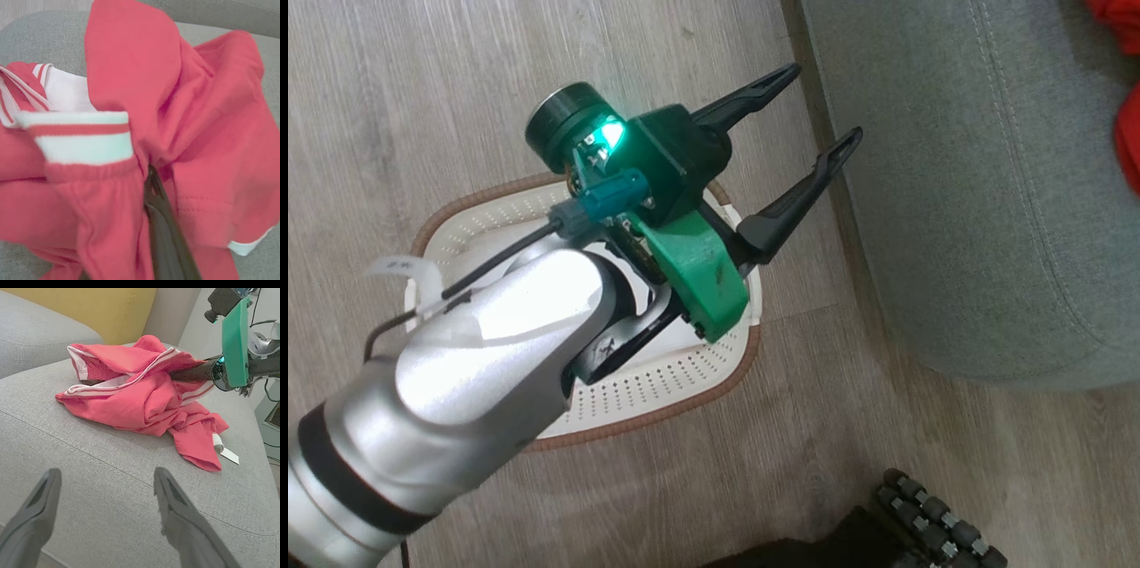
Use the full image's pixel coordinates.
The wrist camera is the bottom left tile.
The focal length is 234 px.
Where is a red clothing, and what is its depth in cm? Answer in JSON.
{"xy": [139, 396], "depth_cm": 31.9}
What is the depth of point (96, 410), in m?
0.33
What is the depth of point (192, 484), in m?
0.32
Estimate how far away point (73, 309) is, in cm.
102.4
